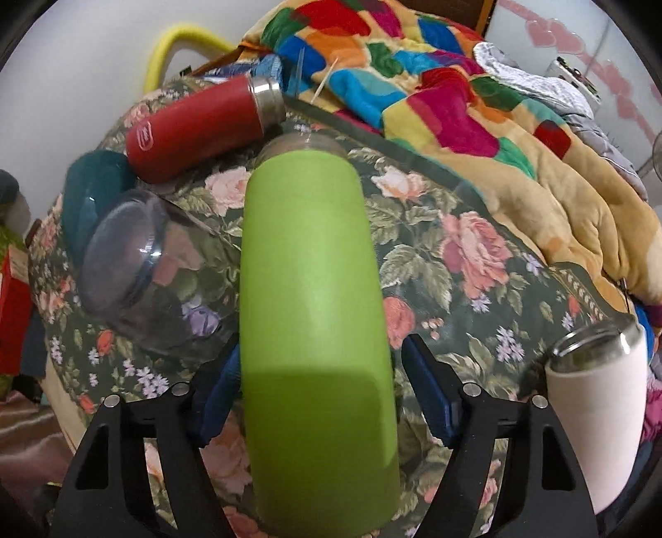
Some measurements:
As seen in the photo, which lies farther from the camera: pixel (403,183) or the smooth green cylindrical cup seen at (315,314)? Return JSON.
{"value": "pixel (403,183)"}
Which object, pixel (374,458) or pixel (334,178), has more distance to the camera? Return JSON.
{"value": "pixel (334,178)"}
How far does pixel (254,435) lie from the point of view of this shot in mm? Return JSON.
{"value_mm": 74}
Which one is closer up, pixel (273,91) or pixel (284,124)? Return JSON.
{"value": "pixel (273,91)"}
